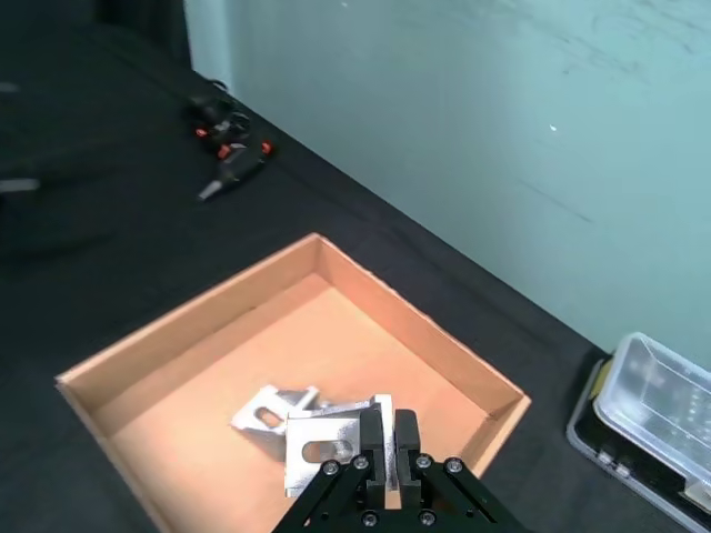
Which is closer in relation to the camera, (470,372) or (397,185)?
(470,372)

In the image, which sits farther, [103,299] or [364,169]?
[364,169]

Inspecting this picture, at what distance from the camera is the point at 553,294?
2.281ft

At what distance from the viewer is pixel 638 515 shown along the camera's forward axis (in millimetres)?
283

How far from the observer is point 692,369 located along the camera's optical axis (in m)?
0.313

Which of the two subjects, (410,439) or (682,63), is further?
(682,63)

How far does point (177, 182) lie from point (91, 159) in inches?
3.54

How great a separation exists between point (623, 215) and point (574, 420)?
1.195ft

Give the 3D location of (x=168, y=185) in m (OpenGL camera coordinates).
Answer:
(-0.181, 0.080, -0.424)

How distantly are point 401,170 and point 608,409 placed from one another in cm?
58.5

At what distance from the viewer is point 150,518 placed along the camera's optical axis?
0.766ft

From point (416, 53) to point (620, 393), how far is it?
1.851 ft

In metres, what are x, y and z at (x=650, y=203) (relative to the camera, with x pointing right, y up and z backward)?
(0.365, 0.079, -0.536)

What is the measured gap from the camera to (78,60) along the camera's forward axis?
560mm

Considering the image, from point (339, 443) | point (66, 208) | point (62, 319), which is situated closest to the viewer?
point (339, 443)

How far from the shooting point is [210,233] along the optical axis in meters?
0.391

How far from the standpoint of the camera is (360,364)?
32.4 cm

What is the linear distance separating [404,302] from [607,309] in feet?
1.524

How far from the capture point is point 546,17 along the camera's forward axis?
1.719 ft

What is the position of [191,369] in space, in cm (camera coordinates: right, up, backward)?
(-11.1, -6.9, -29.7)

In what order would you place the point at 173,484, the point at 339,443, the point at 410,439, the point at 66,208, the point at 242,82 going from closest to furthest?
the point at 410,439, the point at 339,443, the point at 173,484, the point at 66,208, the point at 242,82

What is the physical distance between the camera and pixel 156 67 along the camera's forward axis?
58.5 centimetres
